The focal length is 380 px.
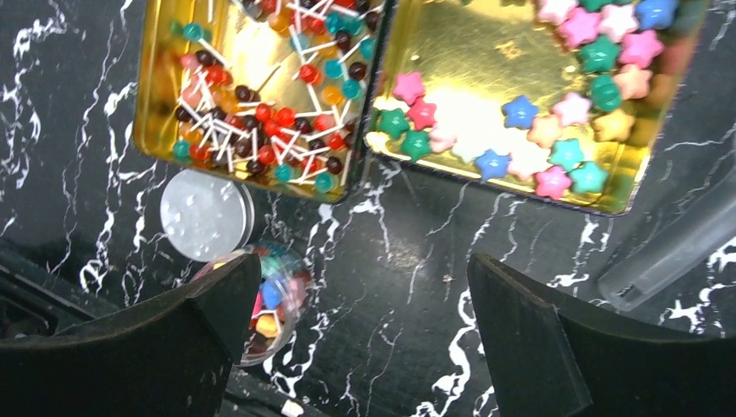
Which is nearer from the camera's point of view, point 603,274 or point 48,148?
point 603,274

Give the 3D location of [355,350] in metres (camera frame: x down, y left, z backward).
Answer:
(0.119, 0.011, -0.324)

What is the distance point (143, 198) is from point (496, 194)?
0.31 metres

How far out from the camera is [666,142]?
259 mm

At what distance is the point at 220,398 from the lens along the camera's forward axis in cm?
11.2

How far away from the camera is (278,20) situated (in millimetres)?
285

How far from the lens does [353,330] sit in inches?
12.68

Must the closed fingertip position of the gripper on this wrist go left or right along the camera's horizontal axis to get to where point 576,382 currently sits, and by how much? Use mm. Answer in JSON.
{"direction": "right", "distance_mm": 43}

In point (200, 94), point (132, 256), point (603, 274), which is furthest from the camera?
point (132, 256)

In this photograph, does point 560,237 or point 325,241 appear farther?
point 325,241

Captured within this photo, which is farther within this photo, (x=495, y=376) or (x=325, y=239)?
(x=325, y=239)

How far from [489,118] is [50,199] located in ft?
1.35

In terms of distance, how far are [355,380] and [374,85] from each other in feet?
0.80

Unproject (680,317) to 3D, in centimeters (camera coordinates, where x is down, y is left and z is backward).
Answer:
(7.7, -22.8, -27.2)

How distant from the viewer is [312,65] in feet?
0.94

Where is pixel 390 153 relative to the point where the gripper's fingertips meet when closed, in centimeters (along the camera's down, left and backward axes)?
(-6.0, -1.7, -11.5)

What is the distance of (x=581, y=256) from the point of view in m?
0.28

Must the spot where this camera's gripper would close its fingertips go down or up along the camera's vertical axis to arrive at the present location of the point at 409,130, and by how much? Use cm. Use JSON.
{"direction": "up", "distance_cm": 7.9}

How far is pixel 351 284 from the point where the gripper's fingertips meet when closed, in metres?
0.17

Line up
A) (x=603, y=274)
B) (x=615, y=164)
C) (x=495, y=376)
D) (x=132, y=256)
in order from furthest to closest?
(x=132, y=256) > (x=603, y=274) > (x=615, y=164) > (x=495, y=376)

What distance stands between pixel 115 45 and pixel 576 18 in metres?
0.37

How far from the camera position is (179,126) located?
1.032 feet

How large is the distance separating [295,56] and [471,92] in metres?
0.14

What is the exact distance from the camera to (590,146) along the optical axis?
26.2cm

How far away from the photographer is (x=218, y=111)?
30.1 centimetres

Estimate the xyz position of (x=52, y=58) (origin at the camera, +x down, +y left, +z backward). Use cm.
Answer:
(-14.1, 29.0, -34.2)

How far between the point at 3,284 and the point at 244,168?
0.31 m
